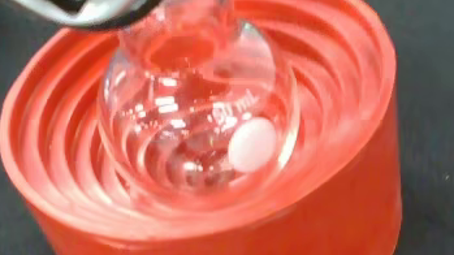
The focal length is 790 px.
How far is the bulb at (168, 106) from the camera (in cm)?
18.8
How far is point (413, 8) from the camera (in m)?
0.266
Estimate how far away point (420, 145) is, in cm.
22.6
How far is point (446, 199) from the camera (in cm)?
21.1
